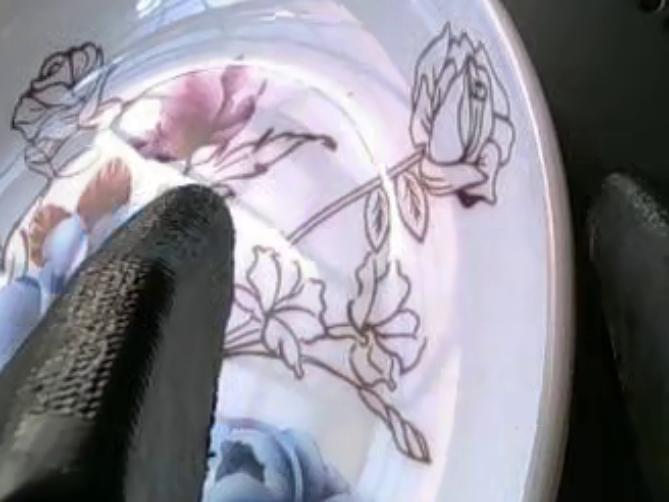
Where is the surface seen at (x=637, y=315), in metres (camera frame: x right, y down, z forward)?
(0.034, 0.007, 0.093)

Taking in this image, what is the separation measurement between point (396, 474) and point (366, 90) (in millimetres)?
71

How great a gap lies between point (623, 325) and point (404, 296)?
1.84 inches

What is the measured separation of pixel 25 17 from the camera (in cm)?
20.6

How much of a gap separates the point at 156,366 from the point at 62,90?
0.155 meters

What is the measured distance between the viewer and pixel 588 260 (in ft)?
0.421

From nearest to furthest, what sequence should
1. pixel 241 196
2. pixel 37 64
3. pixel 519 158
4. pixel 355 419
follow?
pixel 519 158, pixel 355 419, pixel 241 196, pixel 37 64

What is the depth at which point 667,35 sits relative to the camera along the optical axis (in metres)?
0.141

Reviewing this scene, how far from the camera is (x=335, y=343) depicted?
0.476 feet

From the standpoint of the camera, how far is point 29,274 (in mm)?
193

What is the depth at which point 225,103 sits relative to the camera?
179 mm

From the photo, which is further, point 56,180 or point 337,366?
point 56,180

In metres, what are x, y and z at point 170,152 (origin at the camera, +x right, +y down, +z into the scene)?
(-0.037, -0.022, 0.183)

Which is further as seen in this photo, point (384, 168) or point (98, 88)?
point (98, 88)

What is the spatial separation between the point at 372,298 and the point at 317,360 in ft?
0.047

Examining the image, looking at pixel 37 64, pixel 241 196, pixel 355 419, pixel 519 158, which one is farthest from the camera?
pixel 37 64

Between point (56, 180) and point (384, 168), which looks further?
point (56, 180)

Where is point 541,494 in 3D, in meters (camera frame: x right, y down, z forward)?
(0.021, 0.025, 0.087)

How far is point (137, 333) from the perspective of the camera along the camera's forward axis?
7.1cm

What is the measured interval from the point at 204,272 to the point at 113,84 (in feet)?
0.405

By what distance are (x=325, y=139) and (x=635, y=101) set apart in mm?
59

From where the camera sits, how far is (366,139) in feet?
0.511

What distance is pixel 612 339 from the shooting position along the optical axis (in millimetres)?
107
